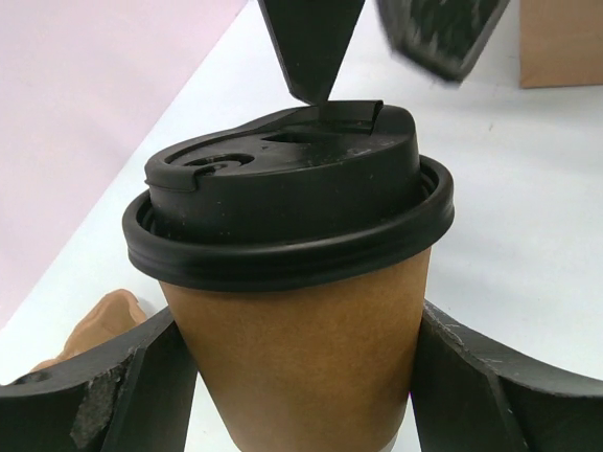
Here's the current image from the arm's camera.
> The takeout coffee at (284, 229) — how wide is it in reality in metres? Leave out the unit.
0.076
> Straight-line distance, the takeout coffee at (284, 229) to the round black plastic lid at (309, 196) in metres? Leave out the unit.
0.008
